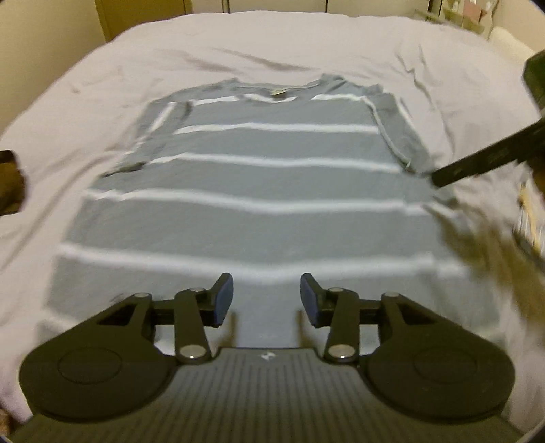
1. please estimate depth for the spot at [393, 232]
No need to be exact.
Approximately 23 centimeters.
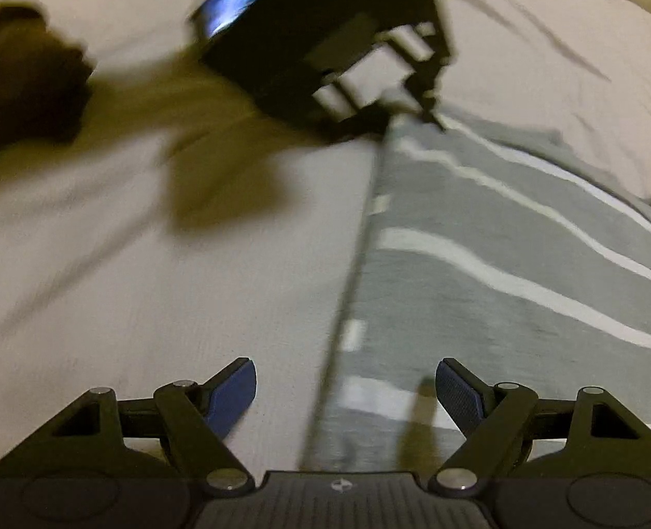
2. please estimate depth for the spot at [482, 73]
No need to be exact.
Approximately 35 centimeters.
